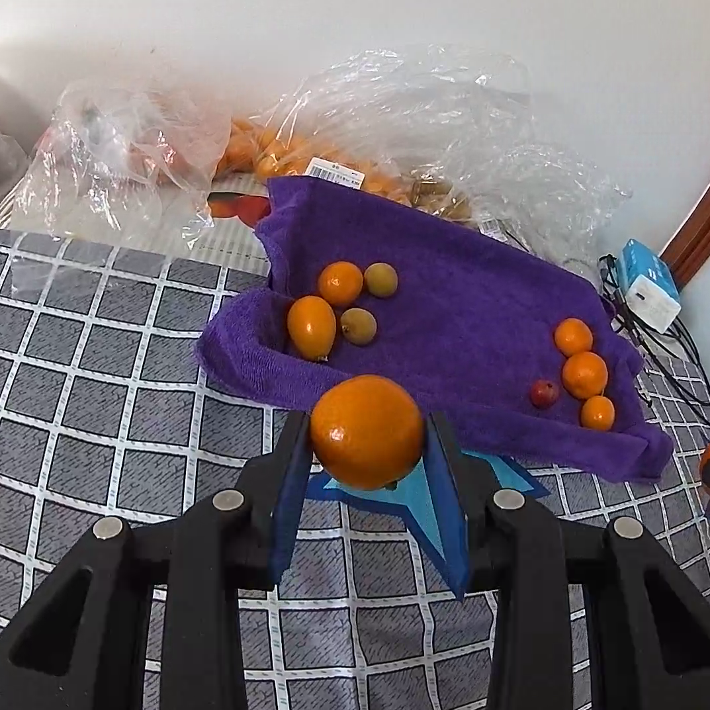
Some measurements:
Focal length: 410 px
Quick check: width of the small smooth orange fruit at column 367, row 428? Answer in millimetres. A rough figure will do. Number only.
31
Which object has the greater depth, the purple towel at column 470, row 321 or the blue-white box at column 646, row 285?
blue-white box
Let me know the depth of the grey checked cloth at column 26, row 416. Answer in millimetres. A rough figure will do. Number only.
165
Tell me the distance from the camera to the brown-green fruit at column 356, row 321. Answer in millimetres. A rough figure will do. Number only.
270
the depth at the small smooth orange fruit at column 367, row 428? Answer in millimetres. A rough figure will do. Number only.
103
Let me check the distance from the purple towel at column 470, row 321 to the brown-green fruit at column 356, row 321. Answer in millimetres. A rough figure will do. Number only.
117
